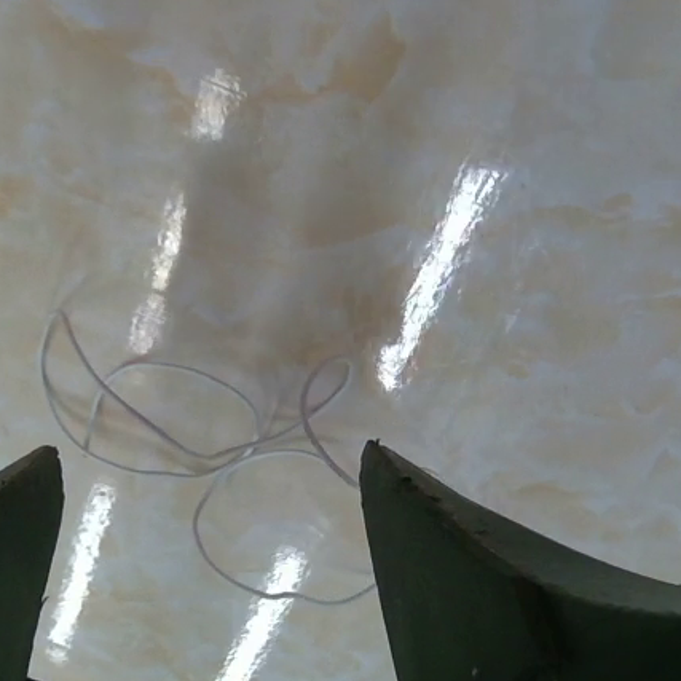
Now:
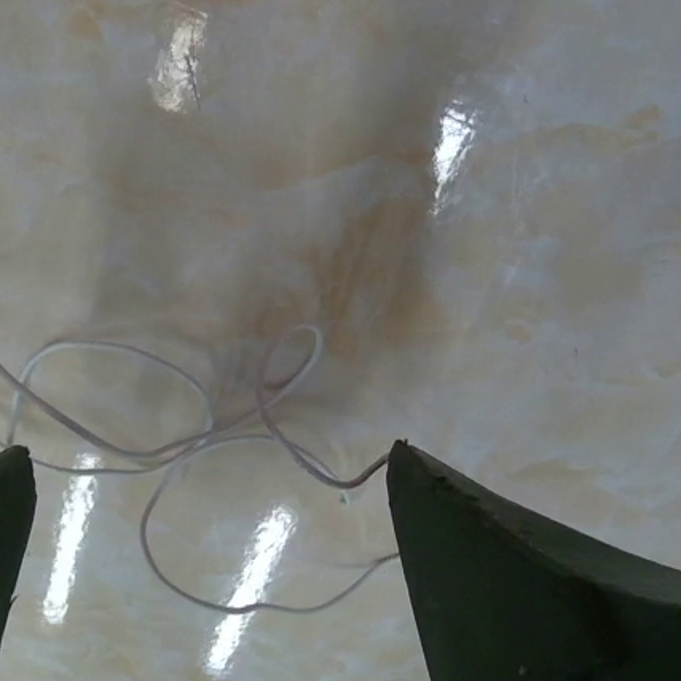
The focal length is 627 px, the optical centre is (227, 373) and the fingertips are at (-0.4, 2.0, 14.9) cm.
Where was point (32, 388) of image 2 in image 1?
[111, 399]
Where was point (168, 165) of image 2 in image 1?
[235, 224]
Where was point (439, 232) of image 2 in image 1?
[452, 285]
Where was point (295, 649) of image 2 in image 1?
[317, 647]
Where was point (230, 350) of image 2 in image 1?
[276, 376]
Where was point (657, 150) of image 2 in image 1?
[629, 229]
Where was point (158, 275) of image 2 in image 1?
[221, 311]
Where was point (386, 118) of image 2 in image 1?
[411, 196]
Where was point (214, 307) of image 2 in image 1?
[265, 339]
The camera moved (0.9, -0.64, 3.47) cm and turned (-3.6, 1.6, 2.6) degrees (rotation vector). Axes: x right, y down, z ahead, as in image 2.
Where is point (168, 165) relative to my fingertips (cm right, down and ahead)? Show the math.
In image 1: (235, 224)
Lens distortion: small
Corrected for the turn = (235, 224) rotated by (3.6, -1.6, -2.6) degrees = (210, 182)
Disparity in x = 210 - 168 = 42 px
Pixels from centre = 210 - 227 = -17 px
Depth = (focal length * move right - pixels from centre * move ahead) / disparity = (627 * 0.9 - (-17) * 3.47) / 42 = (564.3 - (-58.99)) / 42 = 623.29 / 42 = 14.8 cm
Right of the camera = (x - centre x) * depth / focal length = (168 - 227) * 14.8 / 627 = -1.4 cm
Down from the camera = (y - centre y) * depth / focal length = (165 - 373) * 14.8 / 627 = -4.9 cm
From the fingertips = (right, down, depth) - fingertips = (-1.4, -4.9, 14.8) - (-0.4, 2.0, 14.9) = (-1.0, -6.9, -0.1) cm
Would the fingertips close on that exact spot? no
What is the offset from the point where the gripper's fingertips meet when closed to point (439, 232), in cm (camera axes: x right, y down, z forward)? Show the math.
In image 1: (452, 285)
Lens distortion: small
Corrected for the turn = (452, 285) rotated by (3.6, -1.6, -2.6) degrees = (430, 236)
Disparity in x = 430 - 439 = -9 px, too small to triangulate
Depth ~ 14.9 cm
Right of the camera = (x - centre x) * depth / focal length = (439 - 227) * 14.9 / 627 = 5.0 cm
Down from the camera = (y - centre y) * depth / focal length = (232 - 373) * 14.9 / 627 = -3.4 cm
From the fingertips = (right, down, depth) - fingertips = (5.0, -3.4, 14.9) - (-0.4, 2.0, 14.9) = (5.4, -5.4, 0.0) cm
Would the fingertips close on that exact spot? no
